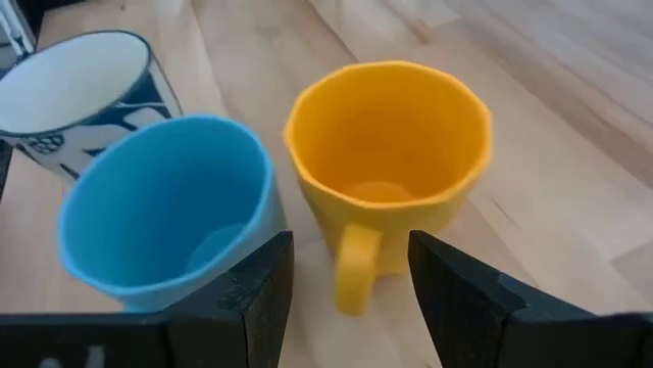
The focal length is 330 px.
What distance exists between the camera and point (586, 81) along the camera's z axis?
11.19 inches

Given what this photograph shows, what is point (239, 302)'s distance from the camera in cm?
6.1

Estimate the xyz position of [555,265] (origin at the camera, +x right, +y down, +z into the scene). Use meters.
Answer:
(0.139, 0.048, 0.196)

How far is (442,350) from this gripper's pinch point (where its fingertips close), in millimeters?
40

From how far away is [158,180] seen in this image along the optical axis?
0.173 meters

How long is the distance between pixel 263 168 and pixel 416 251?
0.261 feet

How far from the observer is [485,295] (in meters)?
0.064

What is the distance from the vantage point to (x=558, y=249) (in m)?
0.201

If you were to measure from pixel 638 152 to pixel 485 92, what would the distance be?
0.116 m

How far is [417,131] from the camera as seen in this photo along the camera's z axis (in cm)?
18.6

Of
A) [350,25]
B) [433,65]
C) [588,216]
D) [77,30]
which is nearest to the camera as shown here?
[588,216]

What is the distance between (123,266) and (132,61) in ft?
0.406

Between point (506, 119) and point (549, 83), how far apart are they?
64 millimetres

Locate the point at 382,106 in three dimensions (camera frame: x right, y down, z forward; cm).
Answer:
(3.2, -4.4, 18.3)

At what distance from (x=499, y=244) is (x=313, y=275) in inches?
4.68

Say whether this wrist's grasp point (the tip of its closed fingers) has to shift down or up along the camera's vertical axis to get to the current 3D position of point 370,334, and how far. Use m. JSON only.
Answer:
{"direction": "down", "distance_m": 0.065}

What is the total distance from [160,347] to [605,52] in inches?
16.27

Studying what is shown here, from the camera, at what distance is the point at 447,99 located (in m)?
0.159

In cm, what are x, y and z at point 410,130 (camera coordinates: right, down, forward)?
(5.0, -3.2, 18.9)

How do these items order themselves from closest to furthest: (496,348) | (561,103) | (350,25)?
(496,348) → (561,103) → (350,25)

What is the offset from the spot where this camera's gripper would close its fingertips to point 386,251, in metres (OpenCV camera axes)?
(0.018, 0.012, 0.044)

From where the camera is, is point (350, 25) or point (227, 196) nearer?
point (227, 196)

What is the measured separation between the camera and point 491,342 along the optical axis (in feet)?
0.206

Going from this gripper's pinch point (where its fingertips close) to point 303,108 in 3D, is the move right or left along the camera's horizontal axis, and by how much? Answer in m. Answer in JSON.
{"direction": "left", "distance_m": 0.020}

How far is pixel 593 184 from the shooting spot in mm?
225

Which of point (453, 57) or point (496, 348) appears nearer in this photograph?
point (496, 348)

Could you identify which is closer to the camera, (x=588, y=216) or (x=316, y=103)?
(x=316, y=103)
